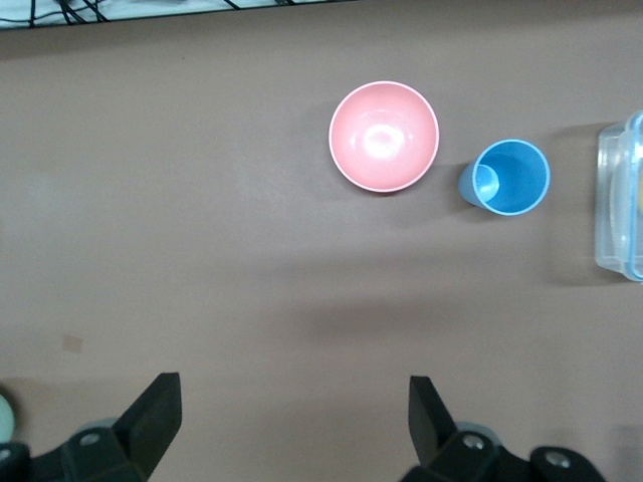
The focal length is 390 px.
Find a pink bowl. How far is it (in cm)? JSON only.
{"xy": [385, 133], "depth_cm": 52.0}
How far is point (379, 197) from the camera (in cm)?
53.9
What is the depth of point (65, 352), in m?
0.58
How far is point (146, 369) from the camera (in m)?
0.58
